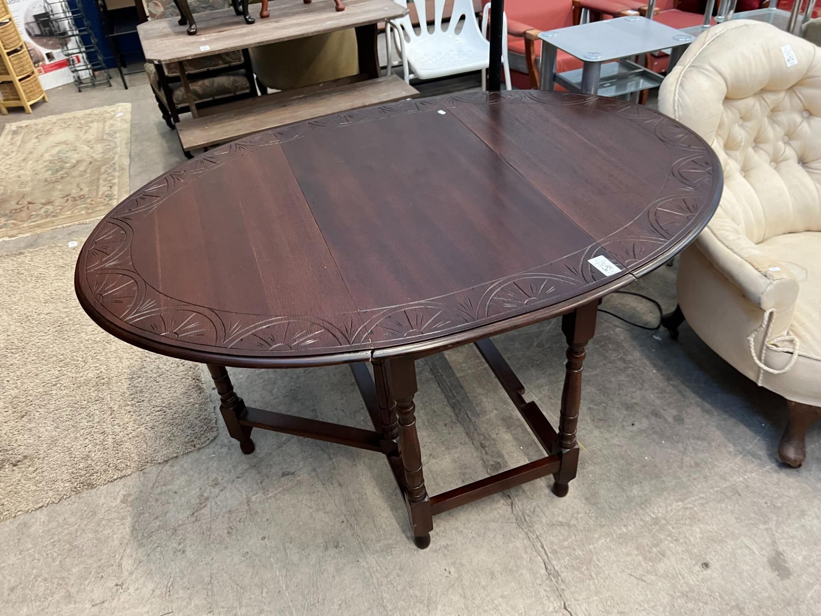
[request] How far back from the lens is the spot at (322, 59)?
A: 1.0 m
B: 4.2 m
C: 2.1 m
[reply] B
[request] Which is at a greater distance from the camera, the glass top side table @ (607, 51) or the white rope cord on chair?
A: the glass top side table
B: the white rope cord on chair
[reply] A
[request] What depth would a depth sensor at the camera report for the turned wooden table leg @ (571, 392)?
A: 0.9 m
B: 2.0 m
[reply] B
